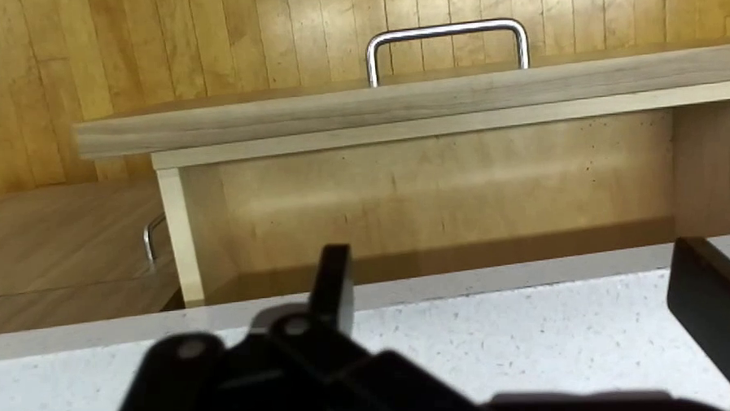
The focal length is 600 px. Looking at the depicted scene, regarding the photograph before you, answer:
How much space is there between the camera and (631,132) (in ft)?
1.430

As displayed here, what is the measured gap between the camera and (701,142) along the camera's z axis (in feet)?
1.328

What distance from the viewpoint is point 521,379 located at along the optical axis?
320 mm

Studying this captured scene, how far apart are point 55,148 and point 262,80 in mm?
399

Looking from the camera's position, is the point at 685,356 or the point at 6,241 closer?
the point at 685,356

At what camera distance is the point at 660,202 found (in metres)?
0.447

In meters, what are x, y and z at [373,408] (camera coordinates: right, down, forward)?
(0.001, 0.030, 0.088)

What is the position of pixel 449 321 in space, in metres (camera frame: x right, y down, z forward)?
(0.044, 0.061, 0.310)

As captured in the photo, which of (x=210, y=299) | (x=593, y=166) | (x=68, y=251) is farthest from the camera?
(x=68, y=251)

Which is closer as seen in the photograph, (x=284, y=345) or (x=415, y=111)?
(x=284, y=345)

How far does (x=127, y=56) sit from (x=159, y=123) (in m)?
0.858

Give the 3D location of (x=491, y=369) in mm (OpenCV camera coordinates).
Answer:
(68, 88, 318)

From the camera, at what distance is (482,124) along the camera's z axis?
33.5 centimetres

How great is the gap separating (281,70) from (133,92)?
272 mm

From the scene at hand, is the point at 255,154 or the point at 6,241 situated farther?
the point at 6,241

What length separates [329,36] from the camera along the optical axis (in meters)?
1.086

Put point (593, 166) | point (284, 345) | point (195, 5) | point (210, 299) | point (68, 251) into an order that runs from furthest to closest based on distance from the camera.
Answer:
point (195, 5)
point (68, 251)
point (593, 166)
point (210, 299)
point (284, 345)

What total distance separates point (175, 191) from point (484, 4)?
2.864 feet

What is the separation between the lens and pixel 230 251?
0.443 meters

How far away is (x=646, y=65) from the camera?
0.320 m

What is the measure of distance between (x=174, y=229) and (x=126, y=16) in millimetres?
859

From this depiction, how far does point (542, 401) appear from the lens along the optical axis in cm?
9.7

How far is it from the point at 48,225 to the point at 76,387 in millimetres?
496
